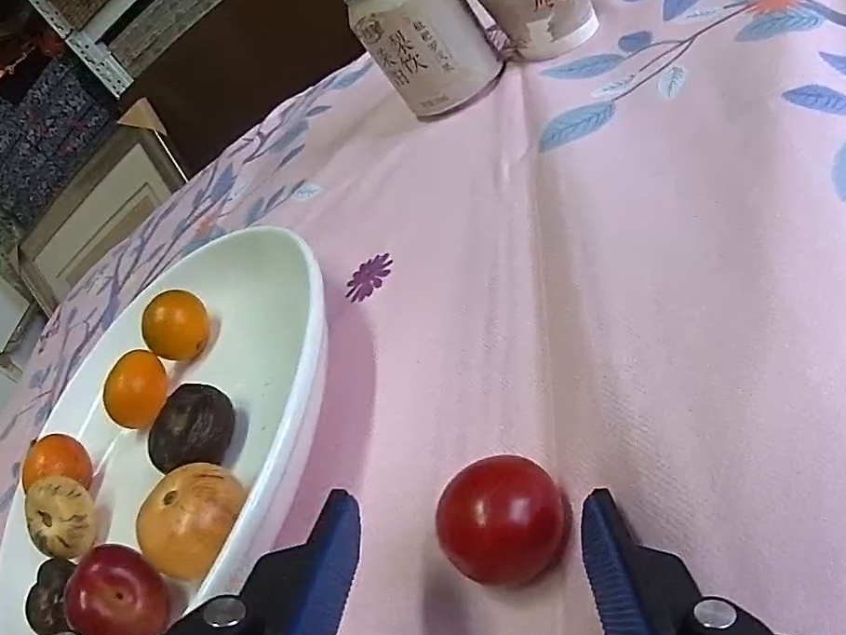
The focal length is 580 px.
If the tan fruit at (187, 520) slid into the red tomato at (503, 515), which way would the red tomato at (503, 515) get knocked from the camera's view, left or right?

right

Seen from the camera, does reaching the tan fruit at (187, 520) from its right put the hand between the red tomato at (503, 515) and the tan fruit at (187, 520)?

yes

